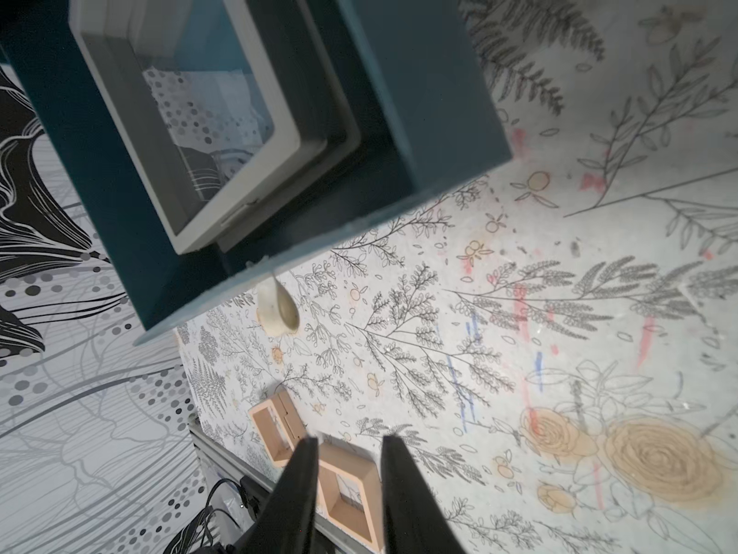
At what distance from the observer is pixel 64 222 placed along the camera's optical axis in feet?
1.522

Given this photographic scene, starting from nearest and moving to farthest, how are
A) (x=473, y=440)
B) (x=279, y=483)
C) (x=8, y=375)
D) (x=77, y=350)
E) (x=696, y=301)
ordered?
(x=279, y=483), (x=696, y=301), (x=473, y=440), (x=8, y=375), (x=77, y=350)

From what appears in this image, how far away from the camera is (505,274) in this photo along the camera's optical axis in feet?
0.547

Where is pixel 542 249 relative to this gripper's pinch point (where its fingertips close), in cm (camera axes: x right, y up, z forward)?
(8.8, 6.3, 5.8)

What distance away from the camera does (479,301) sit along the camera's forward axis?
17.8 centimetres

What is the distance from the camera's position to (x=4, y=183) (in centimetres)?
41.4

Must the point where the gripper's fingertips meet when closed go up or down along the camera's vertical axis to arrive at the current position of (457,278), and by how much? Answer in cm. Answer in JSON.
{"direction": "up", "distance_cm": 5.0}

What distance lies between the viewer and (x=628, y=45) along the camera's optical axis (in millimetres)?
120

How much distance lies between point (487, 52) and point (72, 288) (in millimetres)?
642

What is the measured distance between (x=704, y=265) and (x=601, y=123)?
0.062 meters

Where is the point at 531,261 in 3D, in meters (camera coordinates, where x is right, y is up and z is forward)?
(0.079, 0.007, 0.158)

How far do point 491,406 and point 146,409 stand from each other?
25.21 inches

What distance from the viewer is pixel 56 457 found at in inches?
18.17

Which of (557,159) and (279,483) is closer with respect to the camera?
(279,483)

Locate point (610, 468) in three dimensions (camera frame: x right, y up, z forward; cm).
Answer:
(11.8, -8.8, 16.1)

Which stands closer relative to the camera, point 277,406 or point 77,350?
point 277,406

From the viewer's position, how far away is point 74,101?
0.157 meters

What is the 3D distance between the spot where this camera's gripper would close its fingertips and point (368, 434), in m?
0.190

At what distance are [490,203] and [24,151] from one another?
0.651 m

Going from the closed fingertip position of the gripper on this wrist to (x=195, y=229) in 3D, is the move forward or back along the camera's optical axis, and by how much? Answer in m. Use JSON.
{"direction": "forward", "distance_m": 0.040}

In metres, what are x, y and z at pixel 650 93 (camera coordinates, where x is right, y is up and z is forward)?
(0.102, 0.062, 0.120)

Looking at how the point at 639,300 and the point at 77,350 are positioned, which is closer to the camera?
the point at 639,300

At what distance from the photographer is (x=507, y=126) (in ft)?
0.487

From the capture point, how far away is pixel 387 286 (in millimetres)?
215

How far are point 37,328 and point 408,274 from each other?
23.31 inches

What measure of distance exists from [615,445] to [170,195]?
0.807 ft

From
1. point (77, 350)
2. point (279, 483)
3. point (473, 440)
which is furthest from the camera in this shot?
point (77, 350)
